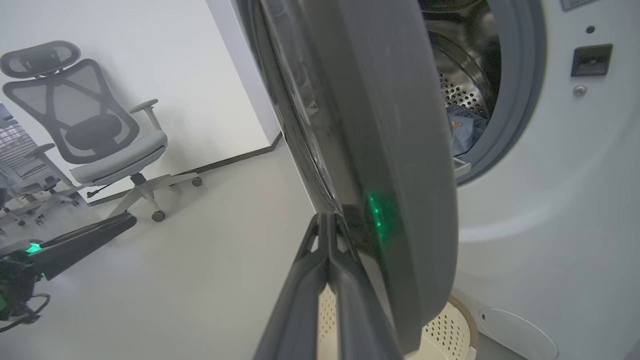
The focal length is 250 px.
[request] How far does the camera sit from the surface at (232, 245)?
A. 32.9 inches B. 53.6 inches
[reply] A
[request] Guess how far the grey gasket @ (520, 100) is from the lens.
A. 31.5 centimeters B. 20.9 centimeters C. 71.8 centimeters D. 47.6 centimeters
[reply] B
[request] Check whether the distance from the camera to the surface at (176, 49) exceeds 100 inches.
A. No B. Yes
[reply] A
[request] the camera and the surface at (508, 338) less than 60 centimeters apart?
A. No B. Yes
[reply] B
